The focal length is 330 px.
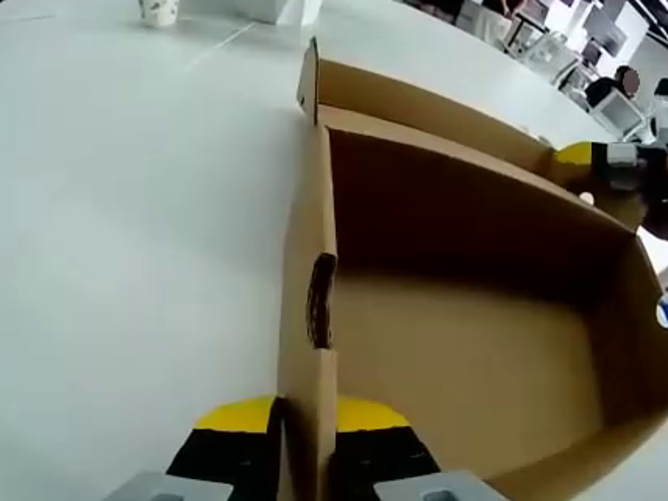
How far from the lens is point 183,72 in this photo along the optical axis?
28.0cm

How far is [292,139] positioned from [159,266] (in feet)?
0.486

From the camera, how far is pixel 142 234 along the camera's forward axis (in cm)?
17.5

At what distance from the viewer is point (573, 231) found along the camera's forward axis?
0.189 meters

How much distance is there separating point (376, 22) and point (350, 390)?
0.655 metres

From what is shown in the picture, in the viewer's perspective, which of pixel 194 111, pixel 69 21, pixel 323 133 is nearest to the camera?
pixel 323 133

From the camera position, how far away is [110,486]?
9.9cm

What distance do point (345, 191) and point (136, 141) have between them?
181 millimetres

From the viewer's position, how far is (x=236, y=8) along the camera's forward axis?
42.5 cm

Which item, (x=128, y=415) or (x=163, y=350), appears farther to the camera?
(x=163, y=350)

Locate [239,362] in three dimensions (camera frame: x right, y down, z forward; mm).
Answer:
(-47, 57, 154)

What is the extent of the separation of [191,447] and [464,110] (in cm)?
32.4

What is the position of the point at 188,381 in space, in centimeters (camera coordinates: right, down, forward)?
(-7.1, 6.5, 14.1)

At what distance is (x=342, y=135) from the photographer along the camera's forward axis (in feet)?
0.411

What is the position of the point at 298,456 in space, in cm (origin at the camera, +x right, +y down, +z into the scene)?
(-0.9, 6.0, 8.2)

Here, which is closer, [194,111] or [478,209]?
[478,209]

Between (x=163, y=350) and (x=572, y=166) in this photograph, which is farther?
(x=572, y=166)

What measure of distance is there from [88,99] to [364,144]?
0.286m

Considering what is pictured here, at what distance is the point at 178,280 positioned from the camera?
16.8 cm

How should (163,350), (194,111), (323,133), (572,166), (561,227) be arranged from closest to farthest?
(323,133) → (163,350) → (561,227) → (194,111) → (572,166)

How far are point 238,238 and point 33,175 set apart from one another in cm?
18.1

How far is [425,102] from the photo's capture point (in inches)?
10.69

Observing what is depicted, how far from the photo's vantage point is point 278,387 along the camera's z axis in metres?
0.142
